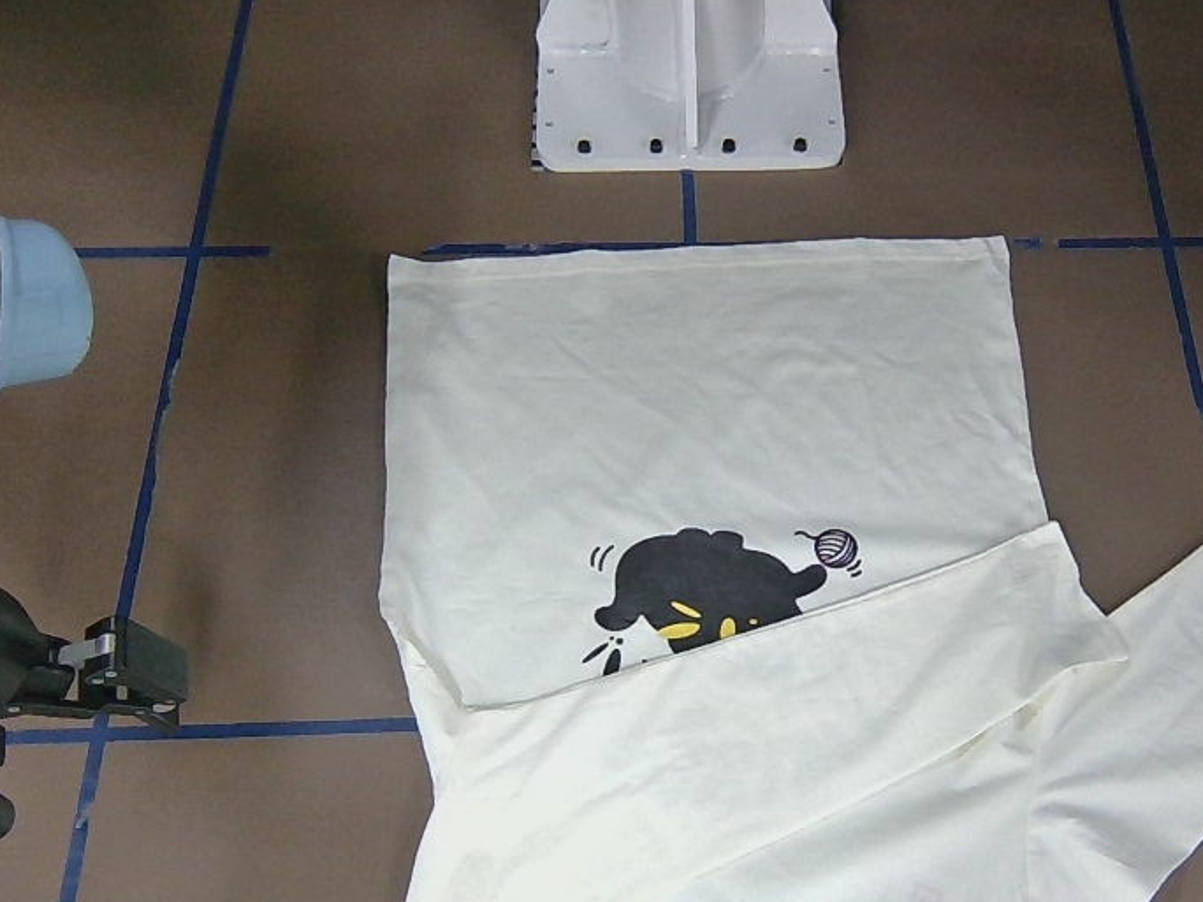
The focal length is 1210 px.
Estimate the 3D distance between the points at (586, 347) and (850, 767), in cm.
39.1
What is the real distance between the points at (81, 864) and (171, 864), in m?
0.057
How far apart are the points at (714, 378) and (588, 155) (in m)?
0.238
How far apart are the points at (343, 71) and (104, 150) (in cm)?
20.7
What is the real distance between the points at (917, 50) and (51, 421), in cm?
78.6
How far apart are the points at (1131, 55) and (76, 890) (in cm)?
108.0
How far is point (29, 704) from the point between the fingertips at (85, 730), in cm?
9.2
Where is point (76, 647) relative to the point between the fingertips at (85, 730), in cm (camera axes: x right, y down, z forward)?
4.5, -5.1, -8.6
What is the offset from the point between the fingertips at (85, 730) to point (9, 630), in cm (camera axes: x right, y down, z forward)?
3.7, -6.1, -12.2
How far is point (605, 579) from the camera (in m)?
0.870
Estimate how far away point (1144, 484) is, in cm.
92.5
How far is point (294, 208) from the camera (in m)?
1.000
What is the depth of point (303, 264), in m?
0.972
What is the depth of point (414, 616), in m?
0.843
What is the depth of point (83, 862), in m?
0.778
